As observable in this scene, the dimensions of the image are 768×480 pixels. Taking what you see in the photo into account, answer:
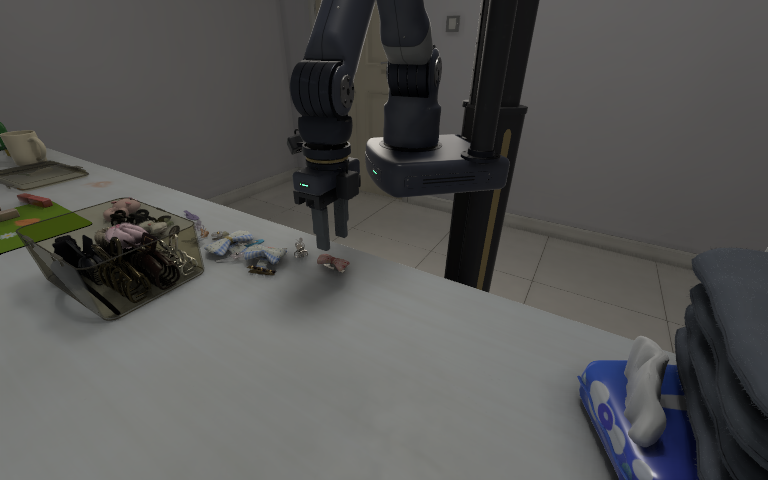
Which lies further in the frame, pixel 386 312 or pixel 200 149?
pixel 200 149

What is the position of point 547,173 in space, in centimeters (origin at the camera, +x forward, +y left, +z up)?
(218.6, -104.6, 42.5)

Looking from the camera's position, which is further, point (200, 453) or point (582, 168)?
point (582, 168)

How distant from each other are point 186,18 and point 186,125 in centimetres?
64.2

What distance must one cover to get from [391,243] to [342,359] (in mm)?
1804

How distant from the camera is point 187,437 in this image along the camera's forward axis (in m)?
0.333

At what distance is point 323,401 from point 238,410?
0.289ft

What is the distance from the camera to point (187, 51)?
7.179 feet

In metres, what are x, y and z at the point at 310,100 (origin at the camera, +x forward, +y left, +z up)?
(0.438, 0.094, 0.179)

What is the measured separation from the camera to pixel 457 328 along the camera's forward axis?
469 millimetres

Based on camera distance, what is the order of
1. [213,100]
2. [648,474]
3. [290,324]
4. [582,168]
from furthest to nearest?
[213,100] → [582,168] → [290,324] → [648,474]

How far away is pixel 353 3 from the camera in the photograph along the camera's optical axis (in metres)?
0.447

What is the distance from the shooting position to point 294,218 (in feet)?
8.285

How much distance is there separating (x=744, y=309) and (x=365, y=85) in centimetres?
267.8

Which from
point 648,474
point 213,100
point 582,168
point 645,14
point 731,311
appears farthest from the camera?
point 213,100

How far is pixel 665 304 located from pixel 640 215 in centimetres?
57.1

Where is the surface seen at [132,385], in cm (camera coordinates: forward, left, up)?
(38.4, 28.2, -16.3)

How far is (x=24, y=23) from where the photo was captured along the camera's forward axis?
1563 mm

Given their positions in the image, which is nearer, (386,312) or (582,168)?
(386,312)

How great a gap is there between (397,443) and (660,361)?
0.812 feet

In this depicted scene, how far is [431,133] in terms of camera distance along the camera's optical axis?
32.68 inches

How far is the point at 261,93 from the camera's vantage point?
2.741 metres

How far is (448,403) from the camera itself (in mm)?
369
